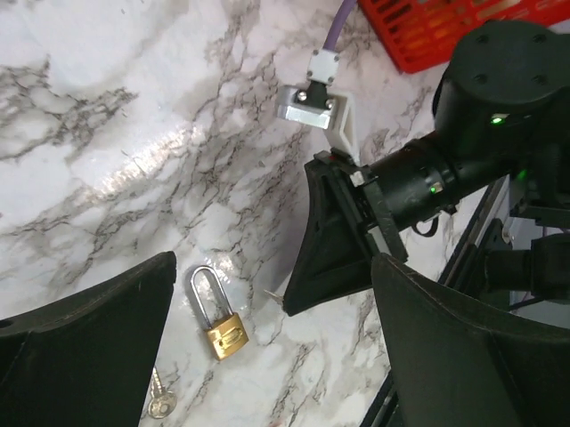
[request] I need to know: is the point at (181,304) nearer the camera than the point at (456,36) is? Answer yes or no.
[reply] yes
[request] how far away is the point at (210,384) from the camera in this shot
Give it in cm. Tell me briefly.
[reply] About 27.1 cm.
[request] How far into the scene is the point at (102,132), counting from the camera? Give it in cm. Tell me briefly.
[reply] 24.7 cm.
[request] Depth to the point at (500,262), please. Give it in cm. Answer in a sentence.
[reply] That's 51.6 cm.
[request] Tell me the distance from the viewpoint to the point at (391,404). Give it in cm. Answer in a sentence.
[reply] The point at (391,404) sits about 39.5 cm away.
